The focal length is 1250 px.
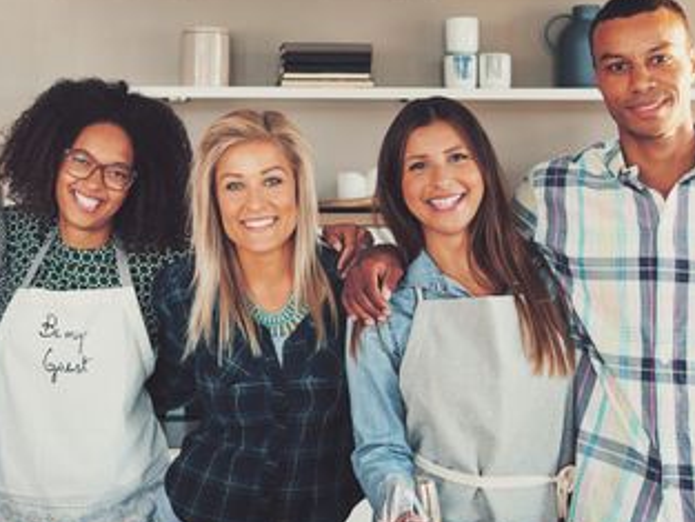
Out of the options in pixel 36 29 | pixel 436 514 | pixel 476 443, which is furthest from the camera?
pixel 36 29

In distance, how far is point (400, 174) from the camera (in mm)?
2323

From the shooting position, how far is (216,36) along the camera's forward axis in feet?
14.5

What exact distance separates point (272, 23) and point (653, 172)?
2.50 m

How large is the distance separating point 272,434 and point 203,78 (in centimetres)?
243

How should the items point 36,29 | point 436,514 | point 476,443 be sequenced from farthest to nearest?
point 36,29
point 476,443
point 436,514

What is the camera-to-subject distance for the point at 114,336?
2.34m

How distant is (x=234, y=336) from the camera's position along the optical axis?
7.32ft

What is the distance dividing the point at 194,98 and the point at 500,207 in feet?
7.95

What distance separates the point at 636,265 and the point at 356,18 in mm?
2557

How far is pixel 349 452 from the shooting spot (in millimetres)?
2279

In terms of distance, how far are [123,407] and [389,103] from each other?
2.58 metres

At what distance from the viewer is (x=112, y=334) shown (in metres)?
2.34

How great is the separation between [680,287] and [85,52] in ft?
9.44

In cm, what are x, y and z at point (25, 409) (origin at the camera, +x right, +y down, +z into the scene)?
(-60, 28, 232)

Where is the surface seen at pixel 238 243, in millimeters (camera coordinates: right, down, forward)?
(-199, -32, 2280)

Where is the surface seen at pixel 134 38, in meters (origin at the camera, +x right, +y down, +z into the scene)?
(-0.79, -0.83, 4.60)

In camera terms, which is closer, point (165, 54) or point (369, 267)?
point (369, 267)

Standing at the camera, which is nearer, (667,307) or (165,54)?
(667,307)

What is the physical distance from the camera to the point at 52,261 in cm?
242

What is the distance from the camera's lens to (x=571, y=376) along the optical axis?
2.26 metres

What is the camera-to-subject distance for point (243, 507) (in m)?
2.20
